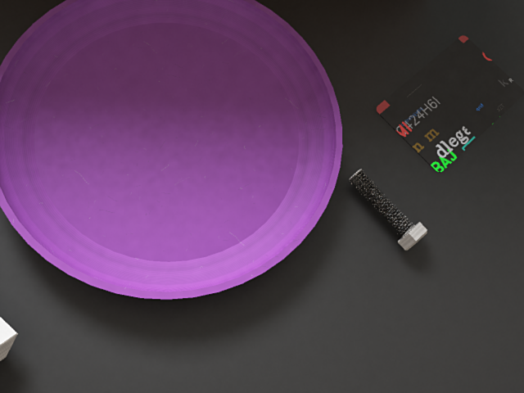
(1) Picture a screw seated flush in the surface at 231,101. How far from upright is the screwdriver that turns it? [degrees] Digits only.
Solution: 0
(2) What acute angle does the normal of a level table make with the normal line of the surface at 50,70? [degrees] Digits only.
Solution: 22
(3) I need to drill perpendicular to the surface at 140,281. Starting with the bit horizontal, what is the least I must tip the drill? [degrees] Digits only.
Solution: 55
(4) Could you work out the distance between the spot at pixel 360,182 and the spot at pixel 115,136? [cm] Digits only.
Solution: 13.5
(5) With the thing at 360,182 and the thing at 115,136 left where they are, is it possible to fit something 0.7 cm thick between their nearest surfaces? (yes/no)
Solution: yes
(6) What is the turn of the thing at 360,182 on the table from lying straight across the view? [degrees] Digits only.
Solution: 48
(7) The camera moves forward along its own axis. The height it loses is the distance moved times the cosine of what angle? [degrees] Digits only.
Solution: 21
